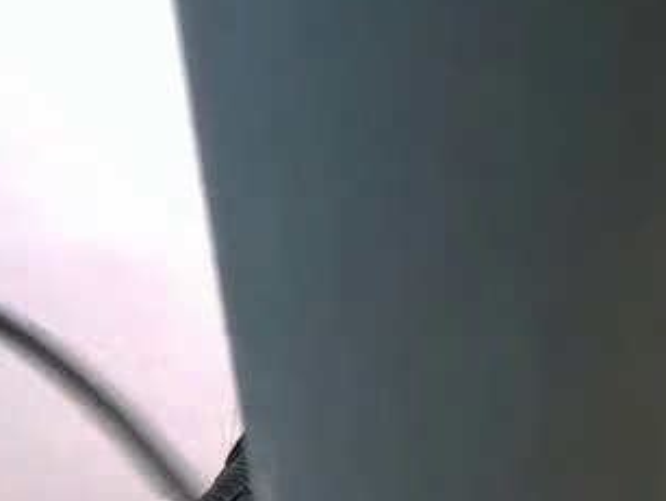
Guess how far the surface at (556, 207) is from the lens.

It's roughly 4.1cm from the lens.

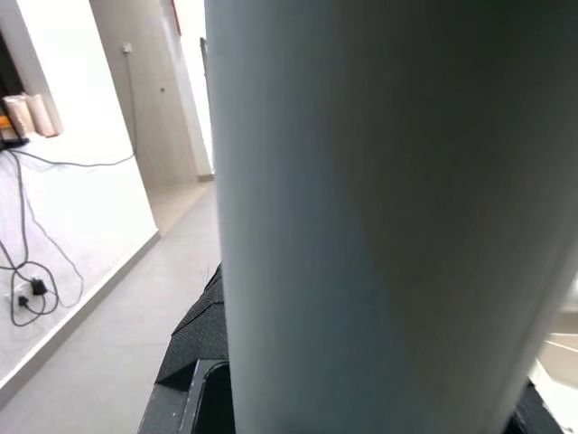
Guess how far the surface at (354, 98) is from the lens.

It's roughly 4.2cm from the lens.

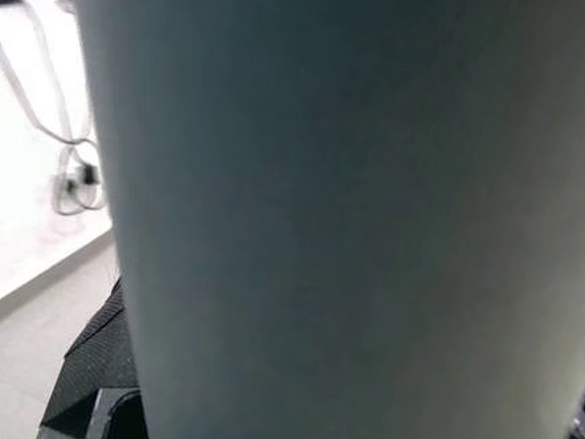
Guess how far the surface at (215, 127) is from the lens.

It's roughly 4.5cm from the lens.

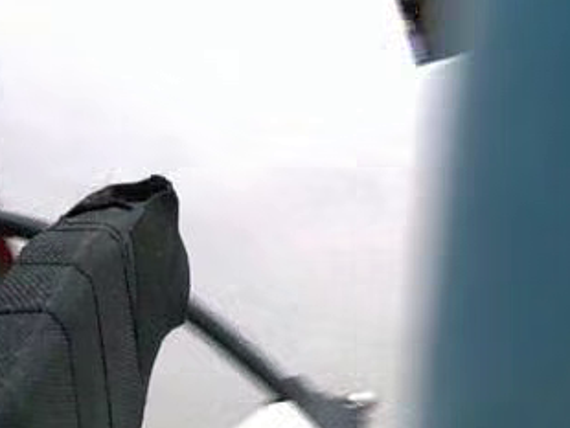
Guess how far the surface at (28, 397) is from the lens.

It's roughly 6.9cm from the lens.

